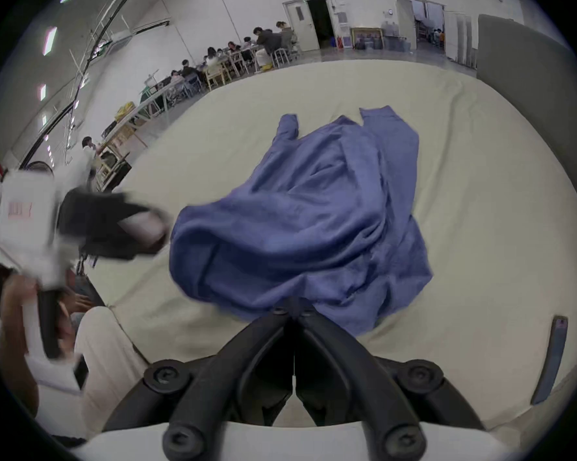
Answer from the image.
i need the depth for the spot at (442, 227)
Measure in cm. 18.9cm.
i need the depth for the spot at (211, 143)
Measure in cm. 48.6cm.
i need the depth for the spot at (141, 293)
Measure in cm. 27.7cm.
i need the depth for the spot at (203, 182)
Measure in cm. 38.4cm.
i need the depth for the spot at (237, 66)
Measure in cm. 386.8cm.
